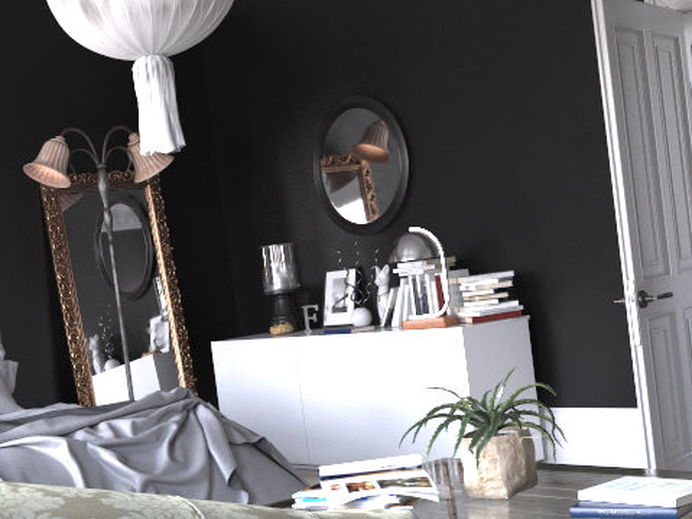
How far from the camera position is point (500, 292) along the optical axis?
750cm

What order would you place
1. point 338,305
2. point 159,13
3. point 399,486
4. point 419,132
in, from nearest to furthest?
point 399,486 < point 159,13 < point 419,132 < point 338,305

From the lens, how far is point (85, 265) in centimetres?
890

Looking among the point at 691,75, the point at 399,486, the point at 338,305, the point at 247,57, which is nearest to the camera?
the point at 399,486

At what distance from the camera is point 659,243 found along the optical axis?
629 centimetres

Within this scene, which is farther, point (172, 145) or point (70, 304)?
point (70, 304)

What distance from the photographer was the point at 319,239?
29.6ft

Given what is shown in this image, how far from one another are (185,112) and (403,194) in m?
2.18

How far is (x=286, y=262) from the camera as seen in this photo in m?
9.01

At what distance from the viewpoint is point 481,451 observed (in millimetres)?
3880

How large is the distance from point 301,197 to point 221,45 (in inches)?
55.5

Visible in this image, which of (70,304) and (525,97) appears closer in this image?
(525,97)

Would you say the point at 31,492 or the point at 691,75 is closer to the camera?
the point at 31,492

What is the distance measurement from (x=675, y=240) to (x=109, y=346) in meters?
4.15

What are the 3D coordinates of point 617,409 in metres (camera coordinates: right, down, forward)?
(1.50, 0.84, 7.30)

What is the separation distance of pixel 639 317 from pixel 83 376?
4.20 m

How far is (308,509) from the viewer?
4.05m

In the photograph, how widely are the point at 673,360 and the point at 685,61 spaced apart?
61.5 inches

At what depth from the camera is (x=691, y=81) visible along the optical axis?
6883mm

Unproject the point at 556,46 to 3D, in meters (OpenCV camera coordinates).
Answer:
(1.16, -1.18, 7.40)

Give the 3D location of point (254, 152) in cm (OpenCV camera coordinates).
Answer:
(-67, -79, 948)

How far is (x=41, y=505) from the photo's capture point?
1568mm

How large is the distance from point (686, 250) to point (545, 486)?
289 cm
